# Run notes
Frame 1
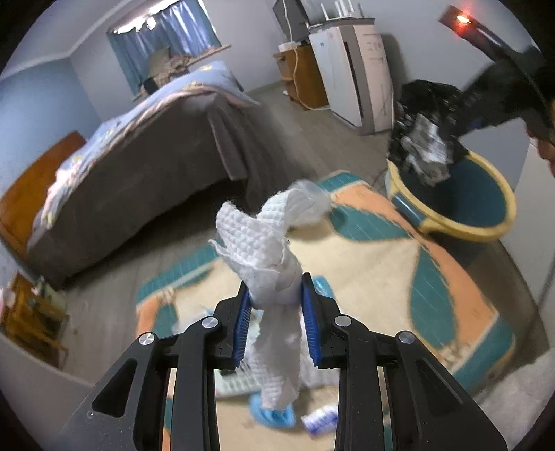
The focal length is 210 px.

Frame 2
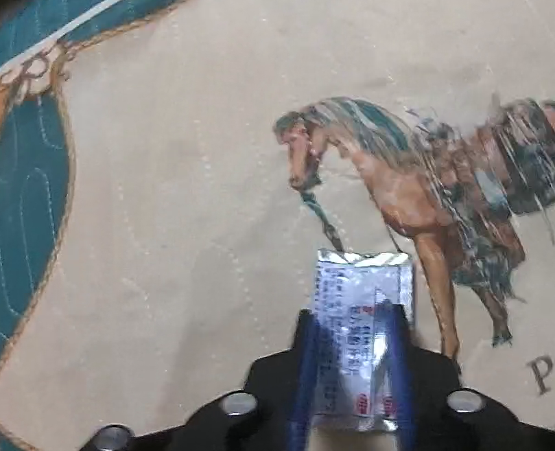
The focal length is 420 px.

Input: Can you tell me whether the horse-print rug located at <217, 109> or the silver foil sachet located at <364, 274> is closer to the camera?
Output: The silver foil sachet.
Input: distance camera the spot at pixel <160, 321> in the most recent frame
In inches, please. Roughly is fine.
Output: 6in.
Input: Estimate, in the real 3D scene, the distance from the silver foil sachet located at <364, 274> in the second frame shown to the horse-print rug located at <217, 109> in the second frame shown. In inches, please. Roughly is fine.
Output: 3in.
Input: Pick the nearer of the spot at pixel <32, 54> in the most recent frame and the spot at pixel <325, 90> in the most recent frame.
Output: The spot at pixel <325, 90> in the most recent frame.
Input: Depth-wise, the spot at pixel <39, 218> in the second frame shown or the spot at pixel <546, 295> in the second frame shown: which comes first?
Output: The spot at pixel <546, 295> in the second frame shown.
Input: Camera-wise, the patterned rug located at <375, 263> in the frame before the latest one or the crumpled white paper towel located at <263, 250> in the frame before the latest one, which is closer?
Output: The crumpled white paper towel.
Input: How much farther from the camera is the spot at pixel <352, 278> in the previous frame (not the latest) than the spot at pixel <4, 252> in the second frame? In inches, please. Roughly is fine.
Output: 4in.
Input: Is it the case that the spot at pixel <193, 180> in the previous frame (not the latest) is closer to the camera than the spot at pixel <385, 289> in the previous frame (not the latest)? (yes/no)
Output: No.
